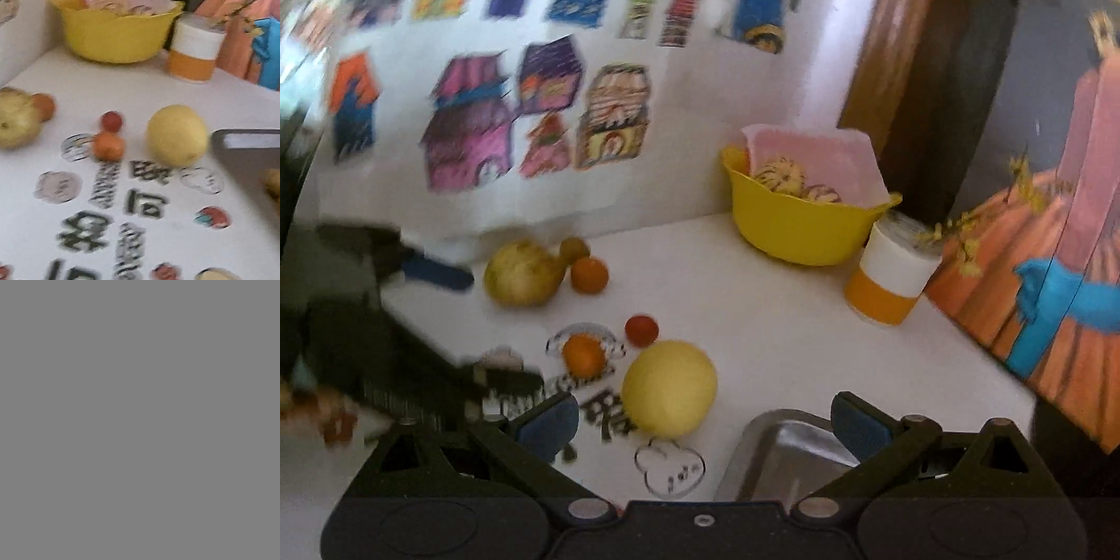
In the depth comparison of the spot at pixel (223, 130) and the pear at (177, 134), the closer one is the pear at (177, 134).
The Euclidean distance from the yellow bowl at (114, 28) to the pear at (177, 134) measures 25.5 cm.
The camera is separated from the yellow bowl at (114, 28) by 48.6 cm.
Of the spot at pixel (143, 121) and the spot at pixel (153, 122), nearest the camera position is the spot at pixel (153, 122).
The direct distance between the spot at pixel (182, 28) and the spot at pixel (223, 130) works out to 21.8 cm.
